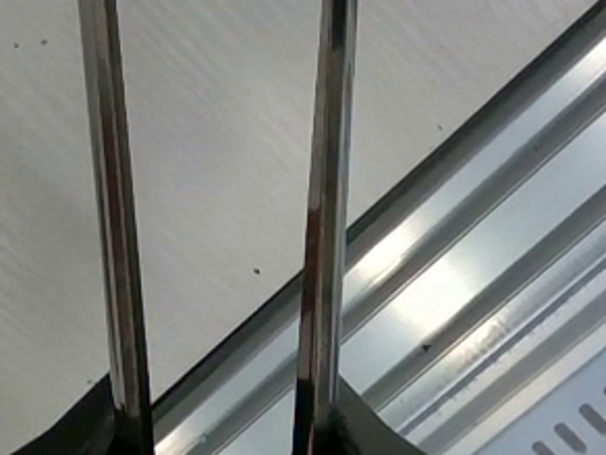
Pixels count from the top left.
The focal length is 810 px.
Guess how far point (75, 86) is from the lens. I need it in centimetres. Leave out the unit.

23.1

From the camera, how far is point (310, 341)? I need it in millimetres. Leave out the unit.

273

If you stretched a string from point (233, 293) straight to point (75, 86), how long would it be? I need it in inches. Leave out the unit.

3.2

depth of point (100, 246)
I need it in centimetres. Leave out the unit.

24.9

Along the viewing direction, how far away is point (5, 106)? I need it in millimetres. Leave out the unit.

229

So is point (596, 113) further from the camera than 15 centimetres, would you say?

yes

